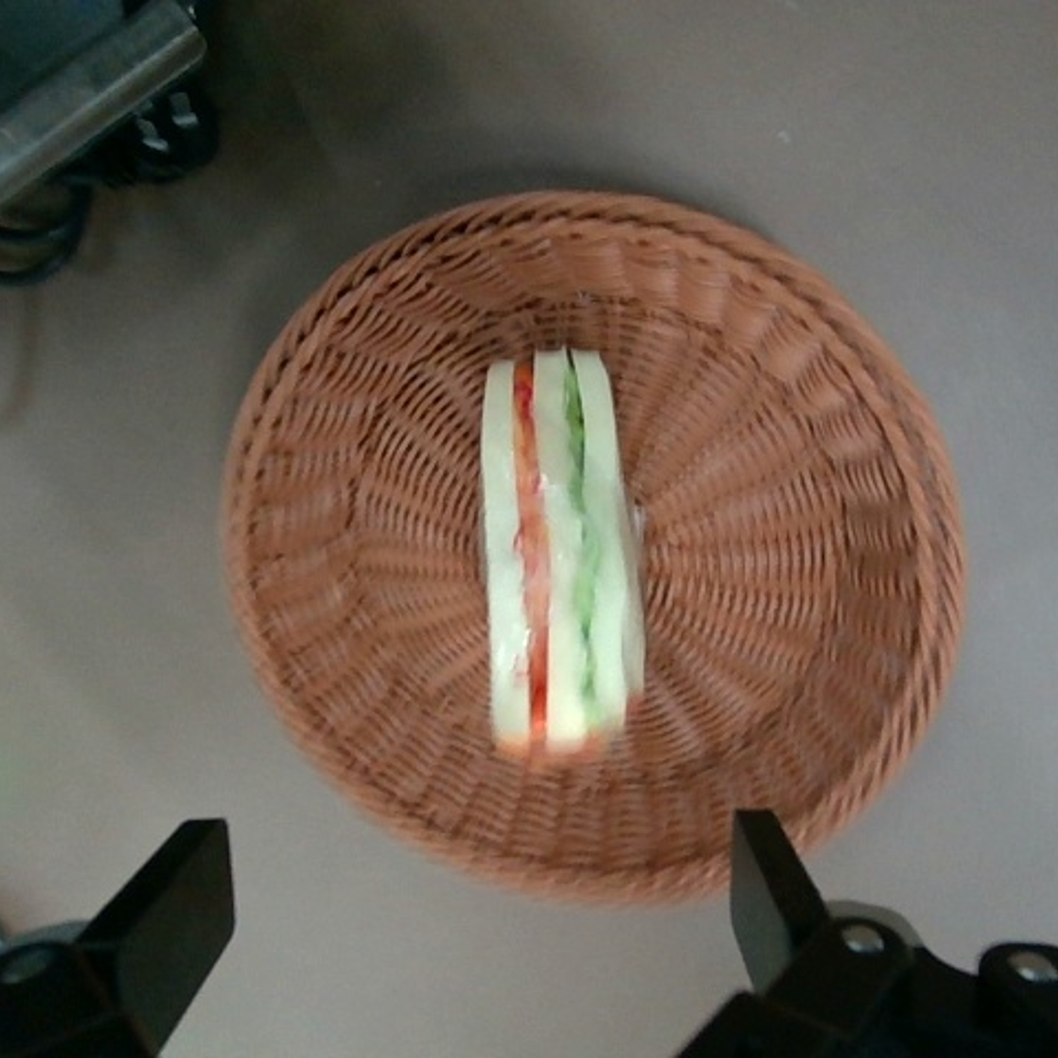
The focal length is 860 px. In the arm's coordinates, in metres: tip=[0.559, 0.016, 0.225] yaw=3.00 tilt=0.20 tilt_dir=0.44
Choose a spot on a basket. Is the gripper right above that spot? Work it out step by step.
Basket: at (814, 530)
Spot straight below the gripper: (625, 589)
Gap right in the picture ≈ 0.068 m
Gap up in the picture ≈ 0.003 m
Picture right, in the arm's axes = (cos(yaw), sin(yaw)) = (cos(3.00), sin(3.00)) = (-0.990, 0.141)
Picture up, in the arm's axes = (-sin(yaw), cos(yaw)) = (-0.141, -0.990)
Move = gap right · picture right + gap up · picture up = 0.068 · (-0.990, 0.141) + 0.003 · (-0.141, -0.990) = (-0.068, 0.007) m
Goal = tip + move = (0.559, 0.016) + (-0.068, 0.007) = (0.491, 0.023) m
Distance to move = √((-0.068)² + 0.007²) = 0.068 m
Lined up (within 0.02 m)? 0.068 ≥ 0.02, so no
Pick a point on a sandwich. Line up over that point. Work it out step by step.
Sandwich: at (560, 554)
Spot straight below the gripper: (625, 589)
Gap right in the picture ≈ -0.022 m
Gap up in the picture ≈ 0.012 m
Picture right, in the arm's axes = (cos(yaw), sin(yaw)) = (cos(3.00), sin(3.00)) = (-0.990, 0.141)
Picture up, in the arm's axes = (-sin(yaw), cos(yaw)) = (-0.141, -0.990)
Move = gap right · picture right + gap up · picture up = -0.022 · (-0.990, 0.141) + 0.012 · (-0.141, -0.990) = (0.020, -0.015) m
Goal = tip + move = (0.559, 0.016) + (0.020, -0.015) = (0.579, 0.001) m
Distance to move = √(0.020² + (-0.015)²) = 0.025 m
Already lined up (within 0.02 m)? 0.025 ≥ 0.02, so no
